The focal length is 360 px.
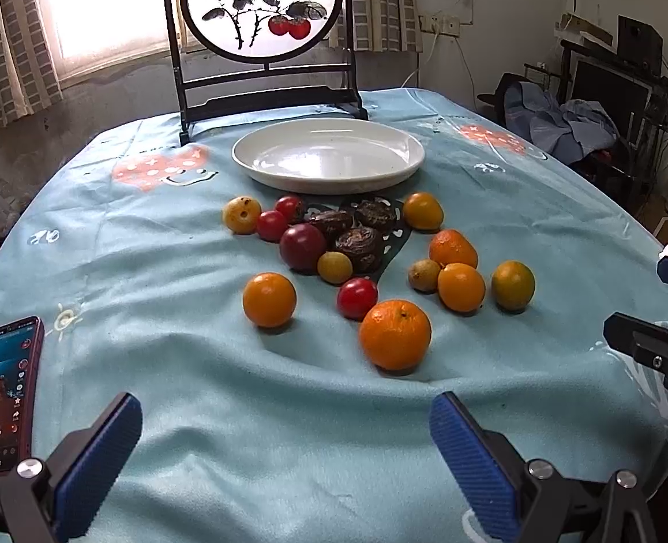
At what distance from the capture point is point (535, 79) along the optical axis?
127.4 centimetres

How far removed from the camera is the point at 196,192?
411 millimetres

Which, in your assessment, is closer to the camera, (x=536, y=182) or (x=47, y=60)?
(x=536, y=182)

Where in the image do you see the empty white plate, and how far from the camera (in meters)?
[328, 158], 0.480 meters

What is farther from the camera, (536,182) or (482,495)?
(536,182)

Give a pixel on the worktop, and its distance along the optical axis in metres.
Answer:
[227, 475], 0.161 metres

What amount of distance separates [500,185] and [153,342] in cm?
43.7

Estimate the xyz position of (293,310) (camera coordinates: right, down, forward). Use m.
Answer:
(-0.028, 0.027, 0.243)

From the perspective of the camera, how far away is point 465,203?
1.319 ft

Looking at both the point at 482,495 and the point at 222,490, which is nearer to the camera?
the point at 482,495

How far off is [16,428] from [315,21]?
738mm

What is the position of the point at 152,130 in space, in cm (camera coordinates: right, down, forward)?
(-38.8, -32.0, 66.2)

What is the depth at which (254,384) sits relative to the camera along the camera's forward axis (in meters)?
0.205

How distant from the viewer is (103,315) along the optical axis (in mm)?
249

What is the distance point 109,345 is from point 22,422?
95 mm

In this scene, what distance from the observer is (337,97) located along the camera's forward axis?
2.224 ft

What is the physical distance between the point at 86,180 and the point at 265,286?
1.360ft

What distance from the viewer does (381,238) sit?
1.005 feet

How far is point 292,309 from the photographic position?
0.243m
